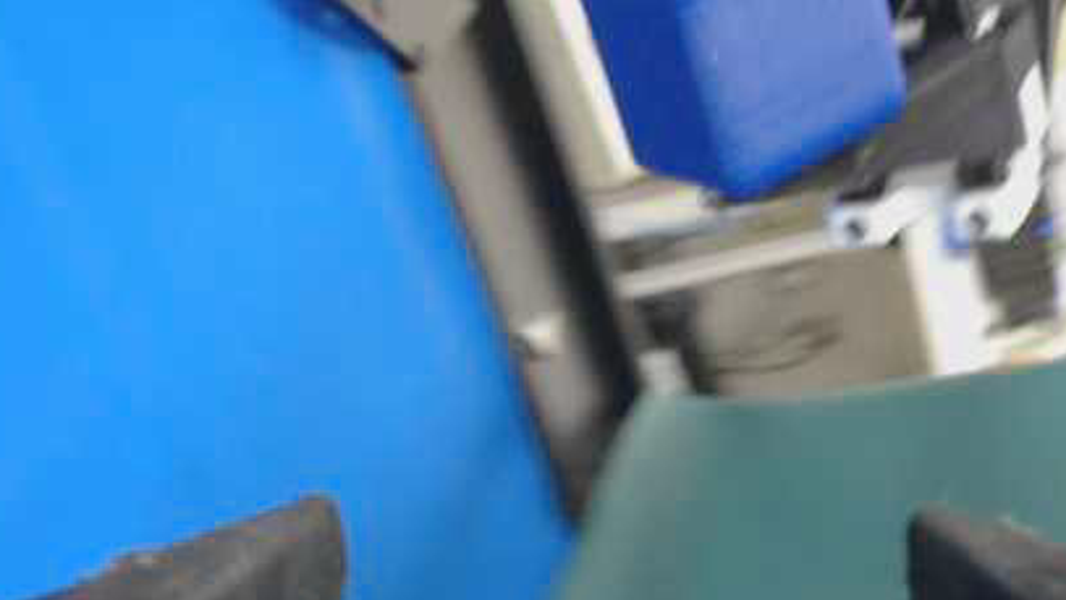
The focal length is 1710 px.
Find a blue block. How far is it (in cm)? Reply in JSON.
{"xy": [747, 53], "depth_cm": 28.0}
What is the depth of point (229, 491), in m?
0.600
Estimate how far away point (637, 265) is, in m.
3.090
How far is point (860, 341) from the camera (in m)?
3.675
